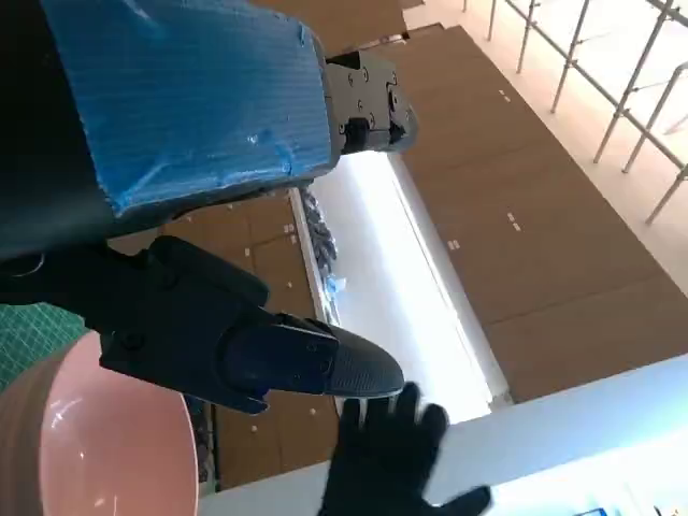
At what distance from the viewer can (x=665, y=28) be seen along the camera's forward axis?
8.745 ft

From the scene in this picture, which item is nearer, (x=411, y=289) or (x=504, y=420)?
(x=504, y=420)

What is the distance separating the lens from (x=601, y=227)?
81.78 inches

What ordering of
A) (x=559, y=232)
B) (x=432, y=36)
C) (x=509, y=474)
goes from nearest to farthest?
(x=509, y=474), (x=559, y=232), (x=432, y=36)

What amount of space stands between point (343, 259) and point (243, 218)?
2.201ft

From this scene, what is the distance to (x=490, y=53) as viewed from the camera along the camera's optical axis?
11.101ft

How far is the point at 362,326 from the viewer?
2.381 m

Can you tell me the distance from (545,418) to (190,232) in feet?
7.252

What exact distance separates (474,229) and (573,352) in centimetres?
76.3

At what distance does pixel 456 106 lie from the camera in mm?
2722

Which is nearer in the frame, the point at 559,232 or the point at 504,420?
the point at 504,420

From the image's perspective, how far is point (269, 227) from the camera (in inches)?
100.87

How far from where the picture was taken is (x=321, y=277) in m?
2.482

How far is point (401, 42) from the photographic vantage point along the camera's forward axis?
3202 millimetres

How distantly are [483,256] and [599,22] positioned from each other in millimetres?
2085

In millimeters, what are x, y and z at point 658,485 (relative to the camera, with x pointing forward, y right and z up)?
(1033, 780, -555)

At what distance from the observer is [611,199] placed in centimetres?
259.7

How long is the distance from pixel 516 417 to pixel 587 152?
2384 millimetres

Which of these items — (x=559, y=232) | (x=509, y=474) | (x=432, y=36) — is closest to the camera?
(x=509, y=474)

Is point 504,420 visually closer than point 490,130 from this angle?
Yes

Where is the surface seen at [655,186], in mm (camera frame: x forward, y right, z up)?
(2576, 1931, 458)

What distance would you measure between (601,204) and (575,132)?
98.3 centimetres

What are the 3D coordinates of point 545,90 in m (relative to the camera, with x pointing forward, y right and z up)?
(3.088, 1.500, 1.256)
